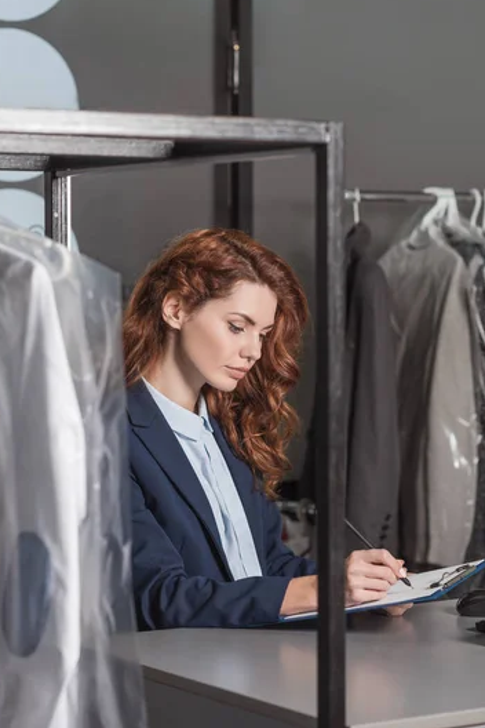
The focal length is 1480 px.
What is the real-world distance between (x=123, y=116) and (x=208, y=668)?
0.82m

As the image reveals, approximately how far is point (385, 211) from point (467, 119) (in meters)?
0.42

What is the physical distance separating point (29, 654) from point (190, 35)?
2959 mm

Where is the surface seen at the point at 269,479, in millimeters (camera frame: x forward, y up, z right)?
(2722, -212, 49)

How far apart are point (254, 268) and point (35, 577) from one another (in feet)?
4.23

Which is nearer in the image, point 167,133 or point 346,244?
point 167,133

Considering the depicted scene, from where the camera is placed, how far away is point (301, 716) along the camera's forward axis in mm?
1680

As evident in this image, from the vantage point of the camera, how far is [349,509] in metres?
3.61

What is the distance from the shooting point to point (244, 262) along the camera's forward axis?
259cm

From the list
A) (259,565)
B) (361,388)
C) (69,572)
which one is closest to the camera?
(69,572)

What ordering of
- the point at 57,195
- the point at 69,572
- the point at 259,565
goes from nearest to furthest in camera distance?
the point at 69,572 → the point at 57,195 → the point at 259,565

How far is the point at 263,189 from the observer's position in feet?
13.7

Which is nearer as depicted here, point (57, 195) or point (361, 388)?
point (57, 195)

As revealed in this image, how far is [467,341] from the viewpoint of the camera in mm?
3691

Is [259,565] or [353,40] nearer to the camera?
[259,565]

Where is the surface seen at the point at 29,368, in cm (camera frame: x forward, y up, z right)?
(139, 0, -20)

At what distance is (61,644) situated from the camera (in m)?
1.38

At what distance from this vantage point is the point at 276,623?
7.32ft

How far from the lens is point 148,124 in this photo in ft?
4.77

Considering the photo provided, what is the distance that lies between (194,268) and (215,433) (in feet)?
0.99

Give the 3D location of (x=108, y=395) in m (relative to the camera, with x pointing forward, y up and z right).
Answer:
(1.43, -0.03, -0.13)

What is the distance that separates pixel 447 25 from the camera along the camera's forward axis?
14.2ft

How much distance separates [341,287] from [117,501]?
1.02ft
